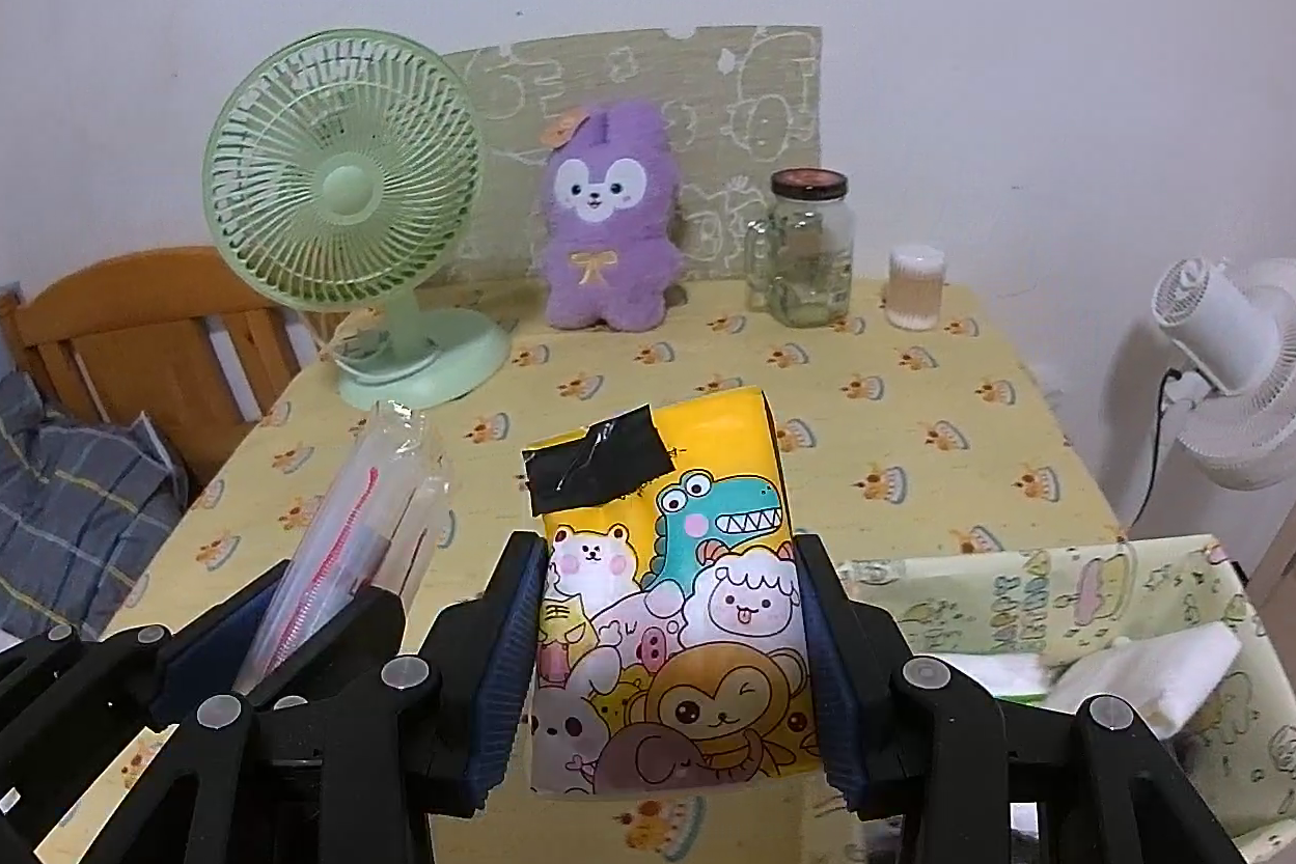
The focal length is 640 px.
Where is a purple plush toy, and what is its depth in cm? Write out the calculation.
Pixel: (608, 186)
Edge pixels: (545, 215), (669, 215)
Span in the image = 669 - 545 = 124 px
Real span ≈ 12.0 cm
Distance from the camera = focal length * real span / span in the image = 640 * 12.0 / 124 = 61.9 cm
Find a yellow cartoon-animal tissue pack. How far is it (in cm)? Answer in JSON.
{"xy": [671, 645], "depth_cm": 9.6}
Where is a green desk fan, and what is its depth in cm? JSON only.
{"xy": [343, 154], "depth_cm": 36.9}
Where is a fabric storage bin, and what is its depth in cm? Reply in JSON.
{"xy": [1052, 603], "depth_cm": 22.7}
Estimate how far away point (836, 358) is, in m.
0.545
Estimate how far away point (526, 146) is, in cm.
63.2
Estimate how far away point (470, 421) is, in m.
0.504
